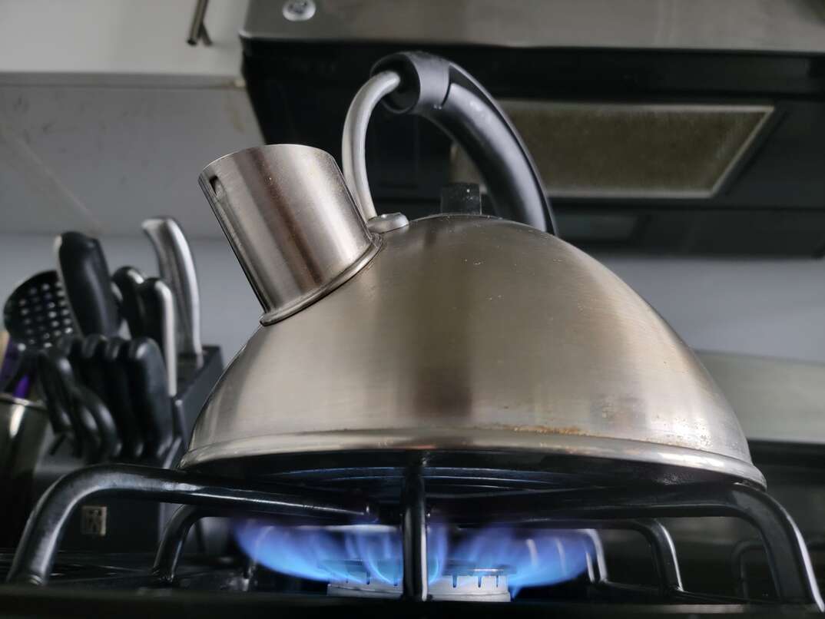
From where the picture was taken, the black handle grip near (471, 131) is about 51 cm away.
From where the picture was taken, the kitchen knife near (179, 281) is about 73 cm away.
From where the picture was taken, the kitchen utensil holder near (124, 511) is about 65 cm away.
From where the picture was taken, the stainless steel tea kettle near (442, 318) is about 39 cm away.
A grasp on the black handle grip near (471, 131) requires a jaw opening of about 3 cm.
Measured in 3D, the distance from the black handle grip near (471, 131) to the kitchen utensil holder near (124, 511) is 33 cm.
